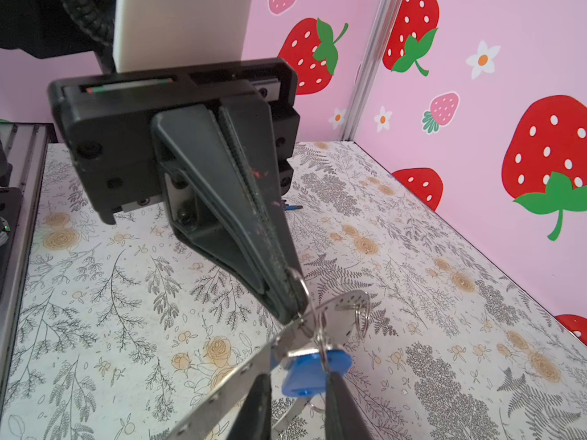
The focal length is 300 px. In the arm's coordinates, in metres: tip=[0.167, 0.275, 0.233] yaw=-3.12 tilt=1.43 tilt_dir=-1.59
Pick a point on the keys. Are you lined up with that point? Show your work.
Keys: pixel (310, 372)
Where the gripper would land if it went straight down: below the picture
Error right in the picture: about 0.007 m
Error up in the picture: about 0.010 m
Picture right, in the arm's axes = (cos(yaw), sin(yaw)) = (cos(-3.12), sin(-3.12)) = (-1.000, -0.022)
Picture up, in the arm's axes = (-sin(yaw), cos(yaw)) = (0.022, -1.000)
Move = error right * picture right + error up * picture up = 0.007 * (-1.000, -0.022) + 0.010 * (0.022, -1.000) = (-0.007, -0.010) m
Goal = tip + move = (0.167, 0.275) + (-0.007, -0.010) = (0.160, 0.265) m
Length of the move = sqrt((-0.007)^2 + (-0.010)^2) = 0.012 m
Lined up (within 0.02 m)? 0.012 < 0.02, so yes
